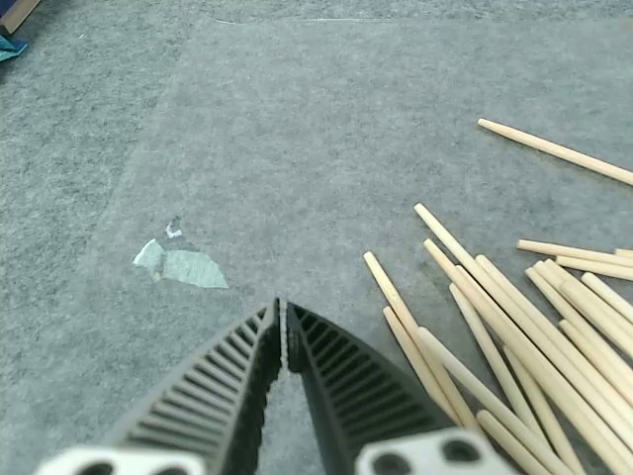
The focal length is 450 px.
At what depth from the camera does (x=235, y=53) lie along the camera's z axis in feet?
1.06

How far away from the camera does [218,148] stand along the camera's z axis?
0.28 meters

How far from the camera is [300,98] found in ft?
0.95

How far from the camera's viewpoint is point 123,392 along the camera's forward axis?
7.87 inches

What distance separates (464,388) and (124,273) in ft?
0.57

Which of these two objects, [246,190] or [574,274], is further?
[246,190]

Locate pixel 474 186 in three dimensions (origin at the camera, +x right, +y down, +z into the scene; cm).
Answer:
(8.5, -2.8, 23.9)

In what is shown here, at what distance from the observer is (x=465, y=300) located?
20.2 cm

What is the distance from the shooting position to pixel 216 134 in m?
0.28

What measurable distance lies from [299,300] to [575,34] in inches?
10.13

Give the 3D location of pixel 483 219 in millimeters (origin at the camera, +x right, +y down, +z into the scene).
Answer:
(86, -10, 228)

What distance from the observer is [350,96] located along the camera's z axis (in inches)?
11.29

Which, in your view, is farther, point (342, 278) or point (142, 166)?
point (142, 166)

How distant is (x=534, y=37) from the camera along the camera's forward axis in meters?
0.30

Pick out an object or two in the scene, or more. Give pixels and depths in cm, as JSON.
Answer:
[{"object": "wooden chopsticks", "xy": [514, 335], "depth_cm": 18.7}]

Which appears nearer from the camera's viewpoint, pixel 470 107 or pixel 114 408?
pixel 114 408

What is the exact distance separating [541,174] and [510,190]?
0.02 m

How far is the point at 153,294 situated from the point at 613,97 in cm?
28.2
